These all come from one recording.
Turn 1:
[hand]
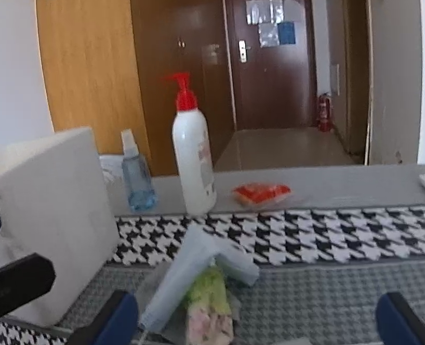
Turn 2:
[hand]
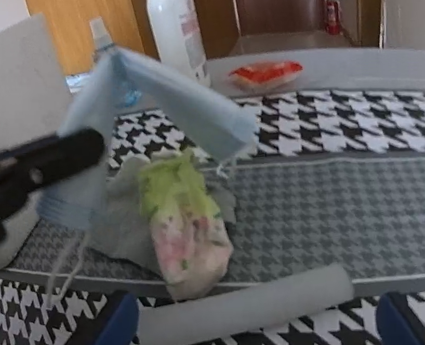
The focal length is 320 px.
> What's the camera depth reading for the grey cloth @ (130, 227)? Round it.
21cm
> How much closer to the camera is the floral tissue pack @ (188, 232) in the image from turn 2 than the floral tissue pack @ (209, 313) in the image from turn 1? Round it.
7cm
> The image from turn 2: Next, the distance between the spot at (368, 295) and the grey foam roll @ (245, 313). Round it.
6cm
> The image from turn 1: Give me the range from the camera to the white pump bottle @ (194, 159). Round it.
42cm
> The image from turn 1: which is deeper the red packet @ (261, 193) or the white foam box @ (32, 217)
The red packet
